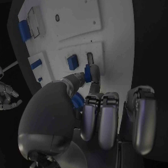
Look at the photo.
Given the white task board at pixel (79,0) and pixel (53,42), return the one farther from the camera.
That's pixel (53,42).

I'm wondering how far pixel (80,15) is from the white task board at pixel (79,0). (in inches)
Just about 0.8 in.

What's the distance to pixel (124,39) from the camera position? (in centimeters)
It's roughly 10.3 cm from the lens.

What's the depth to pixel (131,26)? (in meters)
Looks like 0.088 m.

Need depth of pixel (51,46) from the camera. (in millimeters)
The camera is 190 mm from pixel (51,46).

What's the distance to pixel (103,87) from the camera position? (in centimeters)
16.8 cm from the camera.

